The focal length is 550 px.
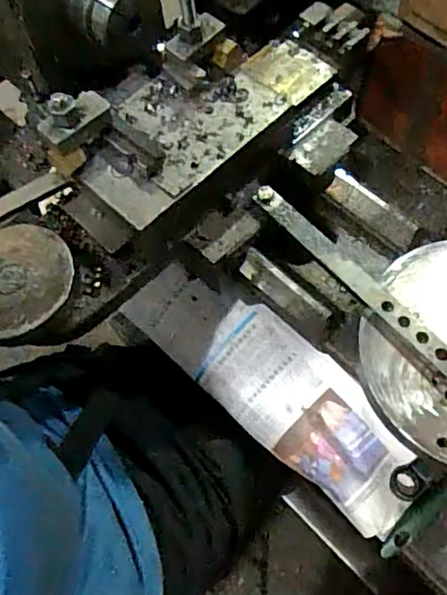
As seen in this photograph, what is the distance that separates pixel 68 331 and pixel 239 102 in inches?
9.48

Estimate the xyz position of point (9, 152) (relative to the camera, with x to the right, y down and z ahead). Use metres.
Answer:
(-0.282, -0.192, 0.743)

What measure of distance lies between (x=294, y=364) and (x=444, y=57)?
0.340 metres

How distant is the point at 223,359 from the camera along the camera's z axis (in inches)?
22.51

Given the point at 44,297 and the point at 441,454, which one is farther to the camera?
the point at 44,297

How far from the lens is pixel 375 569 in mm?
959

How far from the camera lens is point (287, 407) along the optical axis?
0.540 metres

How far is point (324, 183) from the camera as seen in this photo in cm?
52.3

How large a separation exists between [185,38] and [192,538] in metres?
0.454

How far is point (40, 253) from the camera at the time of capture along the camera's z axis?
45.2 centimetres

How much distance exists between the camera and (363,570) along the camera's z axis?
0.962 metres

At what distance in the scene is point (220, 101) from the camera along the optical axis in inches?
18.76

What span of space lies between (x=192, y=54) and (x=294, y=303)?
0.753ft

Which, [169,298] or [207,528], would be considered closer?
[207,528]

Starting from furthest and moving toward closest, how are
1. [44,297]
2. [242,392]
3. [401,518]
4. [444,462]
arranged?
[242,392] → [401,518] → [44,297] → [444,462]

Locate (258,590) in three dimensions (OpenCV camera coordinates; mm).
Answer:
(70, 568, 1089)

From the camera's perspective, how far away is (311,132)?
0.523 m

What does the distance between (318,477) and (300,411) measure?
63 mm

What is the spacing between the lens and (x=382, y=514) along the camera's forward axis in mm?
500

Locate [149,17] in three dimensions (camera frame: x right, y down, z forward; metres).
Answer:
(-0.066, -0.250, 0.490)

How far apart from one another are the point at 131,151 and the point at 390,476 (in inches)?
14.60

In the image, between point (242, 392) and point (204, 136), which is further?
point (242, 392)

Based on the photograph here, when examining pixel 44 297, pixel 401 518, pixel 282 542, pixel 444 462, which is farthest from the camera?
pixel 282 542
